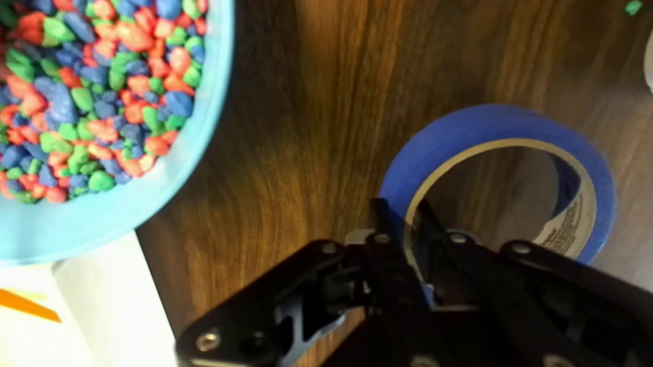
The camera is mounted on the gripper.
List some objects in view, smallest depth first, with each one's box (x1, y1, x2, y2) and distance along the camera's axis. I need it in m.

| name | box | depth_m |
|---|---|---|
| small green pebble | [43, 17, 76, 42] | 0.114 |
| small green pebble | [165, 27, 187, 45] | 0.115 |
| small green pebble | [6, 47, 33, 65] | 0.118 |
| small green pebble | [6, 61, 35, 83] | 0.119 |
| small green pebble | [149, 77, 166, 95] | 0.119 |
| small green pebble | [109, 69, 126, 91] | 0.120 |
| small green pebble | [183, 67, 201, 88] | 0.120 |
| small green pebble | [71, 88, 93, 111] | 0.121 |
| small green pebble | [165, 114, 186, 131] | 0.125 |
| small green pebble | [58, 123, 78, 141] | 0.126 |
| small green pebble | [77, 120, 95, 141] | 0.127 |
| light blue bowl | [0, 0, 235, 266] | 0.134 |
| small green pebble | [80, 161, 101, 175] | 0.135 |
| small green pebble | [27, 159, 42, 174] | 0.136 |
| small green pebble | [88, 171, 115, 192] | 0.137 |
| small green pebble | [14, 191, 38, 204] | 0.140 |

